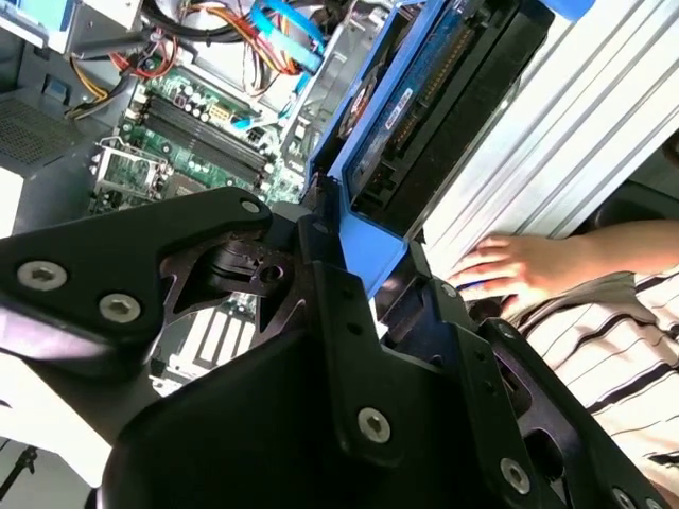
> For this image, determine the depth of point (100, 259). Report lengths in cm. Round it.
7 cm
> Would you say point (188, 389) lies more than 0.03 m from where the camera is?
yes
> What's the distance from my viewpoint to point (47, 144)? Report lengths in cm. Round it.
36 cm
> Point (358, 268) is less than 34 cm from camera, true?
yes
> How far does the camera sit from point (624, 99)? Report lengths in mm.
437 mm
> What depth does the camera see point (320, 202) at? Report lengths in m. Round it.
0.14 m
